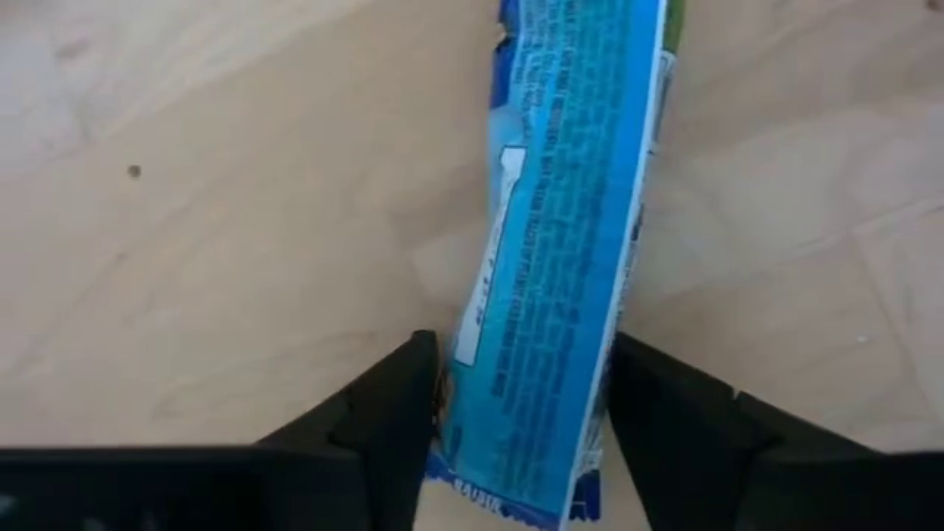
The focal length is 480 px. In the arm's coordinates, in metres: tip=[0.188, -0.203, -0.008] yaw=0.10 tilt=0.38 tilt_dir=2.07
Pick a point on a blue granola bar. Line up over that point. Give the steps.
Blue granola bar: at (568, 221)
Going straight down, the gripper lands at: (517, 349)
Offset right in the image ≈ 0.010 m
Offset up in the image ≈ 0.027 m
Image right, in the arm's axes = (cos(yaw), sin(yaw)) = (cos(0.10), sin(0.10)) = (0.995, 0.100)
Image up, in the arm's axes = (-sin(yaw), cos(yaw)) = (-0.100, 0.995)
Move = offset right × image right + offset up × image up = 0.010 × (0.995, 0.100) + 0.027 × (-0.100, 0.995) = (0.007, 0.028) m
New position = tip + move = (0.188, -0.203) + (0.007, 0.028) = (0.195, -0.175) m
Length of the move = √(0.007² + 0.028²) = 0.029 m
Lined up to begin with (within 0.02 m)? 0.029 ≥ 0.02, so no
